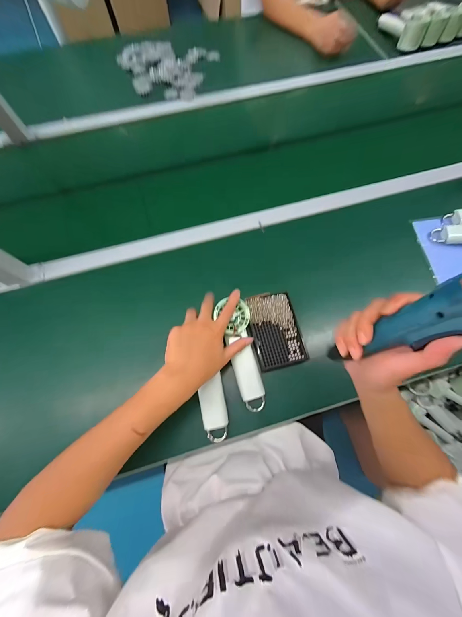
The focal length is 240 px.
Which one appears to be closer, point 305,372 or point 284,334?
point 284,334

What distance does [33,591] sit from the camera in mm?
210

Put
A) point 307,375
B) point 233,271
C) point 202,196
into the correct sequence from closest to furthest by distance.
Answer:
point 307,375, point 233,271, point 202,196

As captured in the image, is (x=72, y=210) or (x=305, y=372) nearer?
(x=305, y=372)

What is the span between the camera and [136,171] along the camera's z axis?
34.36 inches

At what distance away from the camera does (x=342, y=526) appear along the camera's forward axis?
28.1 cm

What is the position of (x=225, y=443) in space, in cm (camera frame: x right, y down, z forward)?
(-1.2, 27.7, 48.8)

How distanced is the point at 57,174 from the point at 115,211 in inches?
7.83

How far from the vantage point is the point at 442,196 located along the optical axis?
60.3 cm

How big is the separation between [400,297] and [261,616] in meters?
0.30

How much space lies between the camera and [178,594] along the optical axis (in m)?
0.25

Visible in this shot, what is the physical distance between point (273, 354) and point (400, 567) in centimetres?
27.8

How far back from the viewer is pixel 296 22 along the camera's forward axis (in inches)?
29.24

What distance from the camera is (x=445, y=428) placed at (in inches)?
31.20

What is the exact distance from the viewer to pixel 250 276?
550 mm

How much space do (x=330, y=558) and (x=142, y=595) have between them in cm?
19.3

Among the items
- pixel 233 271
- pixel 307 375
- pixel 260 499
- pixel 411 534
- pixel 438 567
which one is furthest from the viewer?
pixel 233 271

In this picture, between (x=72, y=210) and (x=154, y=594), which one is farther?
(x=72, y=210)

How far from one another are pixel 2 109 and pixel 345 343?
915 mm

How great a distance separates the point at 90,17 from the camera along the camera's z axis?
1.71 metres

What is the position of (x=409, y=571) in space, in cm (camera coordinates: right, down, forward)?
(15.6, 23.0, 20.8)

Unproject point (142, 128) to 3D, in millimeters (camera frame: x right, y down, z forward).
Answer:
(-296, -603, 795)

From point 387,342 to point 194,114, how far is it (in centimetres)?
98.9
